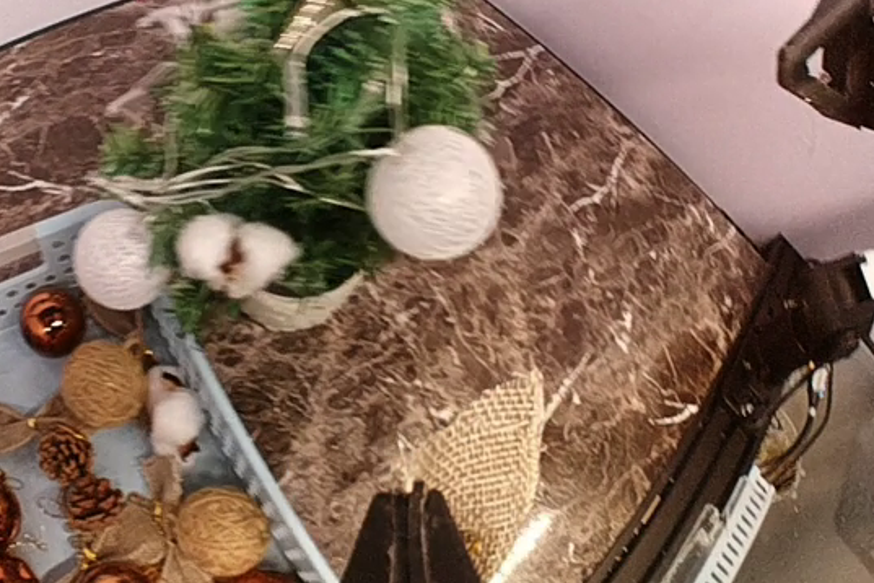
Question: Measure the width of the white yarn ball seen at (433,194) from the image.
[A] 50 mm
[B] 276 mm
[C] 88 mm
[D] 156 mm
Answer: A

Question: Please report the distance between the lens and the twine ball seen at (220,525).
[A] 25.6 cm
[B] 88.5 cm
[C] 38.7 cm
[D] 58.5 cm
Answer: A

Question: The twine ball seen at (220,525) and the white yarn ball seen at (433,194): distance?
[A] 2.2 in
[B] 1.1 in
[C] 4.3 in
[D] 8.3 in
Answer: D

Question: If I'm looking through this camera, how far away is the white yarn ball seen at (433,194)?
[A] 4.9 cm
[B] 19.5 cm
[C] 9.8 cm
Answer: B

